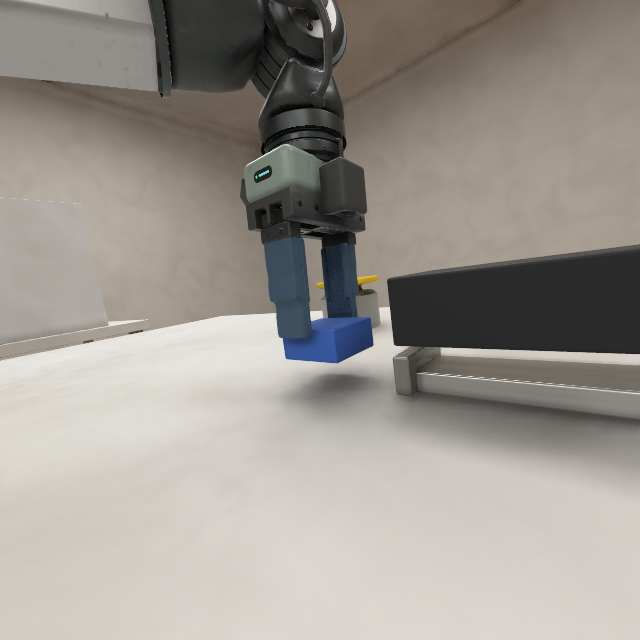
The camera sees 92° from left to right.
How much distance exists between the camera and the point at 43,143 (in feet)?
10.530

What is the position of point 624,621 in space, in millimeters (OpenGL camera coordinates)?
(71, -70, -72)

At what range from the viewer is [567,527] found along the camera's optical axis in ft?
0.320

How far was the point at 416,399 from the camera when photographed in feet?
0.678

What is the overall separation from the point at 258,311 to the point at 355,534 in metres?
5.325

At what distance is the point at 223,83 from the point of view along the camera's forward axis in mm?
229

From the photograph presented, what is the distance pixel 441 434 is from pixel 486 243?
13.218 ft

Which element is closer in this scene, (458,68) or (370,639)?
(370,639)

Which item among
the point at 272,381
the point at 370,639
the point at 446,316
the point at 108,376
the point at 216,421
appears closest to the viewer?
the point at 370,639

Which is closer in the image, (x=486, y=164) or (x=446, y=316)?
(x=446, y=316)

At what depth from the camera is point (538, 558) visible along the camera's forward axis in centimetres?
8.9

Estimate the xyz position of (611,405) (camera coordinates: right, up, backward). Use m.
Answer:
(0.144, -0.042, -0.153)

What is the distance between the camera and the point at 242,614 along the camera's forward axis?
85 mm

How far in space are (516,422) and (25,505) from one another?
0.811ft

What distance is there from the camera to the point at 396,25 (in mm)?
3129

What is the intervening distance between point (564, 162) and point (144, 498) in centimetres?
415.8

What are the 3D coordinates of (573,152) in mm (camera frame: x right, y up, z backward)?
(2452, 1620, -2992)

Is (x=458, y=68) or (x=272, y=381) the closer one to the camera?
(x=272, y=381)

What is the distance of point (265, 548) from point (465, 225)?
4.182 m

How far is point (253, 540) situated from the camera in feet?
0.358

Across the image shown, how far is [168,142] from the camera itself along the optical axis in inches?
165.35

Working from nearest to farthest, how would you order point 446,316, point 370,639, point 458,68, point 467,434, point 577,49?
point 370,639 < point 467,434 < point 446,316 < point 577,49 < point 458,68

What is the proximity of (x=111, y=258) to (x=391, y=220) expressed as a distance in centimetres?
356.4
